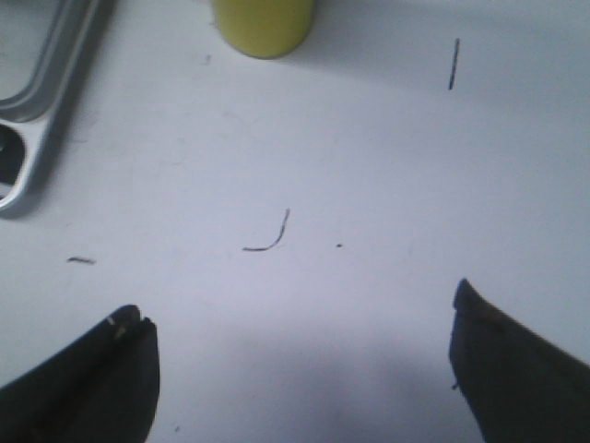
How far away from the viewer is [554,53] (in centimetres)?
30.4

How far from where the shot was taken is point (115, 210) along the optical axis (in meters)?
0.266

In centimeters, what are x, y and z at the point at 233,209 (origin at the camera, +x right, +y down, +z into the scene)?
(-3.5, -0.1, 27.0)

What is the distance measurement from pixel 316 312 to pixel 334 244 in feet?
0.133

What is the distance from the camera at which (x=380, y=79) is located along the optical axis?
294 millimetres

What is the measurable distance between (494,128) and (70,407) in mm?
281

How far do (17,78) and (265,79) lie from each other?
0.453 feet

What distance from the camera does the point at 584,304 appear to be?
263 millimetres

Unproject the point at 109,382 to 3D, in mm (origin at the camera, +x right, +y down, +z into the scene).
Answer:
(-37, 34, 91)

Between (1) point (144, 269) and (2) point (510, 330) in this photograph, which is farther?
(1) point (144, 269)

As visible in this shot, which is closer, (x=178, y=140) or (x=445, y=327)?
(x=445, y=327)

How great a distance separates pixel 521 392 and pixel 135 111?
25.9 cm

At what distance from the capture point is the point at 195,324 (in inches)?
9.97

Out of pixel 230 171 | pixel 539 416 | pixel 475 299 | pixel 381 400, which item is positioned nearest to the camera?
pixel 539 416

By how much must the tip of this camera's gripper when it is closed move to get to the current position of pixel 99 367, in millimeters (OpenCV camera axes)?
(-40, -2, -29)

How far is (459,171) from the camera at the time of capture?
0.280 m

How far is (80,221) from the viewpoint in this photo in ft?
0.865

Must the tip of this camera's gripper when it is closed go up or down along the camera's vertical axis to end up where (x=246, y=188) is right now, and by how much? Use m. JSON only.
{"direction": "up", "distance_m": 0.045}

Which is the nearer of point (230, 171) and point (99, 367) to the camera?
point (99, 367)

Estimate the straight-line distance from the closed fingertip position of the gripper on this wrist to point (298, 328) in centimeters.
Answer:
14.1

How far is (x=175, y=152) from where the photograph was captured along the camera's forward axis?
27.6cm

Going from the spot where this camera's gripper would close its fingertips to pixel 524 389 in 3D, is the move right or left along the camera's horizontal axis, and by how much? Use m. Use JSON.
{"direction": "right", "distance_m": 0.039}

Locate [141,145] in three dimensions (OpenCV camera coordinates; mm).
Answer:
(-91, -40, 276)

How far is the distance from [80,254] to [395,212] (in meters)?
0.184

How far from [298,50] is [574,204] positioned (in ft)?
0.644

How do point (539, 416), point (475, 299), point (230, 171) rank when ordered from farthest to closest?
point (230, 171), point (475, 299), point (539, 416)

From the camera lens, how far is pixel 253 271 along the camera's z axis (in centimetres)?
26.1
